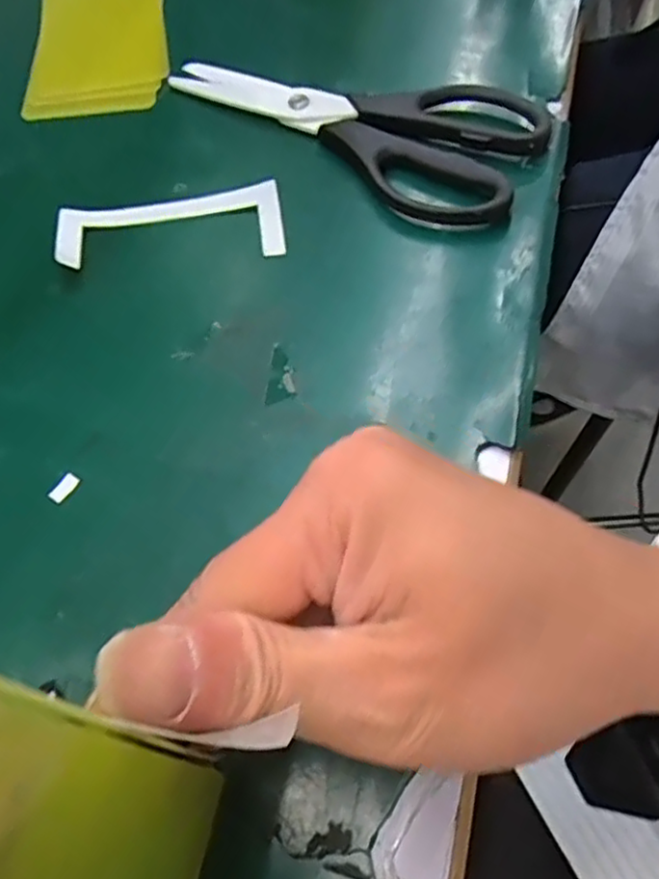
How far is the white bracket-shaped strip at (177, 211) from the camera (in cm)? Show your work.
Endpoints: (54, 248), (282, 217)
Real size ≈ 10.0 cm
Size in the image = sqrt((282 - 54)^2 + (248 - 217)^2) = 230 px
Focal length ≈ 670 px
Distance from the camera = focal length * real size / size in the image = 670 * 10.0 / 230 = 29.1 cm
